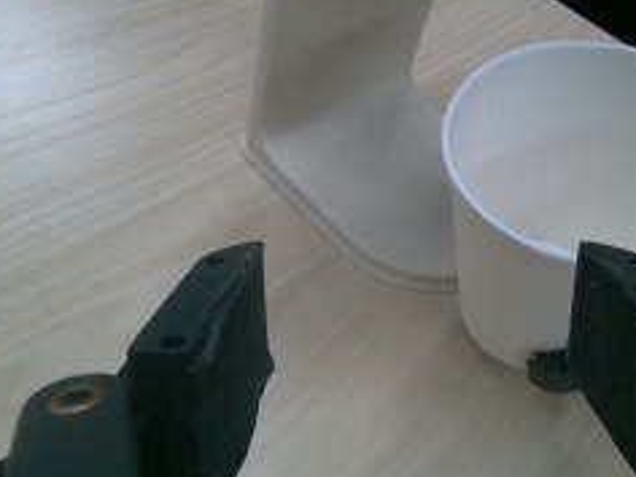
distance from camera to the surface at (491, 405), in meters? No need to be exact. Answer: About 0.22 meters
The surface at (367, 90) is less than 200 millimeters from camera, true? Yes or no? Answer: No
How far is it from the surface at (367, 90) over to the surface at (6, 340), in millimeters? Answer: About 192 millimeters
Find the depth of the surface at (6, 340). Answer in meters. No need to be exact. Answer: About 0.21 meters
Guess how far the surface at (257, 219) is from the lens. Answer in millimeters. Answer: About 260 millimeters
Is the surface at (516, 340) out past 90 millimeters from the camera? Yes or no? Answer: Yes
